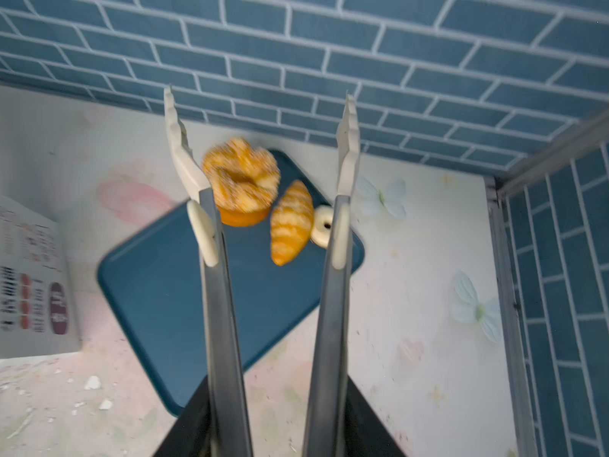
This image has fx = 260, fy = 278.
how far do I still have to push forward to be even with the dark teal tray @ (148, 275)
Roughly 289 mm.
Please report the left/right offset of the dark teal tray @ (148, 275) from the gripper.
Roughly 198 mm to the left.
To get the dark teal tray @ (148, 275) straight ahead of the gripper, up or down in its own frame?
Go down.
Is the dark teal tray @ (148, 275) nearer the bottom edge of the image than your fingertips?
No.
